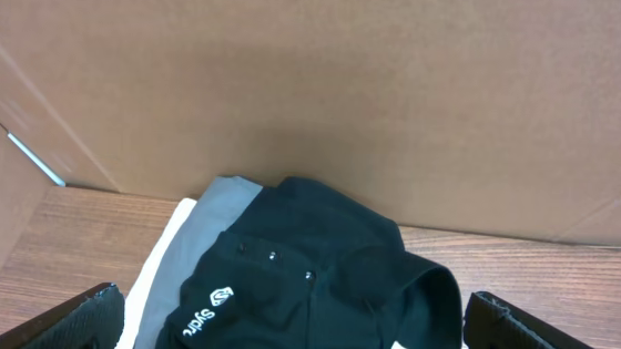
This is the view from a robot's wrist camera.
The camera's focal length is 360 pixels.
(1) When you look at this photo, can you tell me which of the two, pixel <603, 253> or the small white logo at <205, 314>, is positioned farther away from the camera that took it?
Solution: Pixel <603, 253> is deeper.
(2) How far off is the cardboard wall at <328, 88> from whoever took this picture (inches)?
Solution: Close to 13.0 in.
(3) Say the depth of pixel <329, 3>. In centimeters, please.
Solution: Close to 26.2 cm.
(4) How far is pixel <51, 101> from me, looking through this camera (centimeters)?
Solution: It's about 38.8 cm away.
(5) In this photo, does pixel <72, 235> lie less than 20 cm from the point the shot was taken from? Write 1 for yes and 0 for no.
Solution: 0
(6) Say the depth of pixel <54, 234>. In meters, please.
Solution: Somewhere near 0.525 m.
